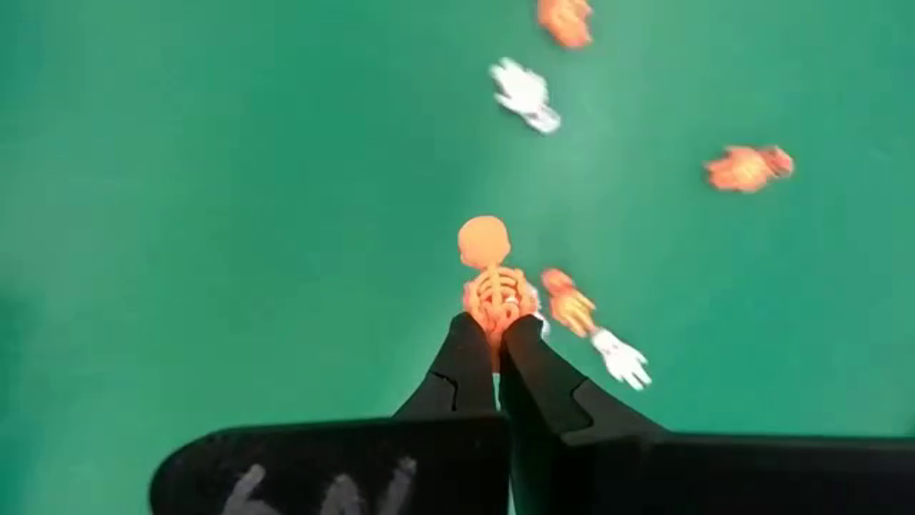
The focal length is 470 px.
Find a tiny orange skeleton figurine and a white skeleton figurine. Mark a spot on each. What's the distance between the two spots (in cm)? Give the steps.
Tiny orange skeleton figurine: pixel (741, 172), depth ~ 25.2 cm
White skeleton figurine: pixel (522, 97), depth ~ 24.8 cm
Offset in the image plane ~ 12.6 cm
Depth offset = 25.2 - 24.8 = 0.4 cm
Straight-line distance = sqrt(offset in the image plane**2 + depth offset**2) = sqrt(12.6**2 + 0.4**2) = 12.6 cm
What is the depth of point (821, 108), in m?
0.26
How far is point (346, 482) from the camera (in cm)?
3.6
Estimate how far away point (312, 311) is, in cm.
26.4
